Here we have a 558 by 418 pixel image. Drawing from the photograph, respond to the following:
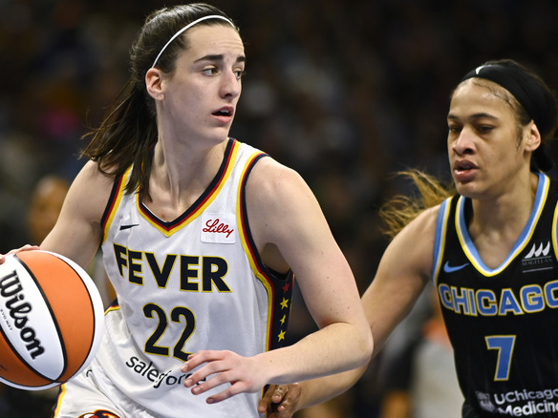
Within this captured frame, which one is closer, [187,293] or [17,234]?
[187,293]

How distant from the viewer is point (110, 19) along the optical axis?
2149 centimetres

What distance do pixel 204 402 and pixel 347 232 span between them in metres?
11.5

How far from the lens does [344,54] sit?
71.0ft

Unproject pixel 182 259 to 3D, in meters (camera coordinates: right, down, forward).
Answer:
(-0.37, 0.19, 6.82)

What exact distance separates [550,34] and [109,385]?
1635 centimetres

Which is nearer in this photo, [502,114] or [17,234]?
[502,114]

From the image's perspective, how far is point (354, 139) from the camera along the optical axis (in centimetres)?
2029

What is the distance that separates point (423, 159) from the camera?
1949cm

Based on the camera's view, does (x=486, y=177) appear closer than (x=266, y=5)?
Yes

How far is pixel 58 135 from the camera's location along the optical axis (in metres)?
19.6

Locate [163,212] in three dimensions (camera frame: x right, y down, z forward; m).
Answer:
(-0.45, 0.01, 7.07)

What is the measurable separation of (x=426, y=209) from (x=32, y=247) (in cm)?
239

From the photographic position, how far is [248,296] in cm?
686

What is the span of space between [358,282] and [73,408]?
10.7 meters

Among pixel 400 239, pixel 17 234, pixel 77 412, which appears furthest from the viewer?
pixel 17 234

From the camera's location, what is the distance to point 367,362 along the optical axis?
6.94 metres

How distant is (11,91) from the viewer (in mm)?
20435

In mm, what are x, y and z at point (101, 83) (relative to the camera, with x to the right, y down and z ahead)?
(-1911, -1355, 19430)

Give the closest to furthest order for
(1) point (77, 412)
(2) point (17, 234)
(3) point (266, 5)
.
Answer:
(1) point (77, 412) → (2) point (17, 234) → (3) point (266, 5)

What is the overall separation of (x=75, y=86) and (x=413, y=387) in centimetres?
901

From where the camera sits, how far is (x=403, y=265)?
26.8ft

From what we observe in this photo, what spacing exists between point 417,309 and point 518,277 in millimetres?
8097
